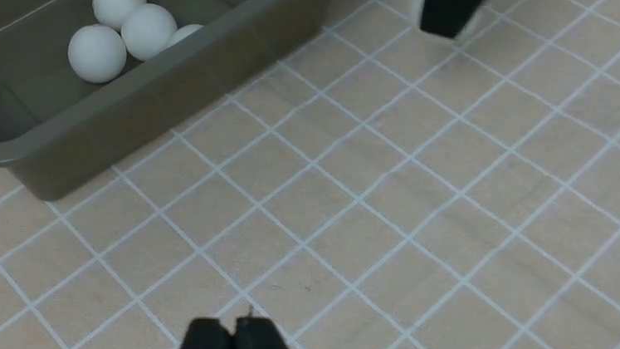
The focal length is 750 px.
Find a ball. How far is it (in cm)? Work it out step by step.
Location: (96, 44)
Edge pixels: (68, 54), (126, 54)
Size in the image = 126 - 68 = 58 px
True size ~ 3.9 cm
Distance = focal length * true size / size in the image = 750 * 3.9 / 58 = 50.4 cm
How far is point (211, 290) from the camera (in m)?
0.431
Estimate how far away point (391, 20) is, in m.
0.553
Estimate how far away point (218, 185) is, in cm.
47.5
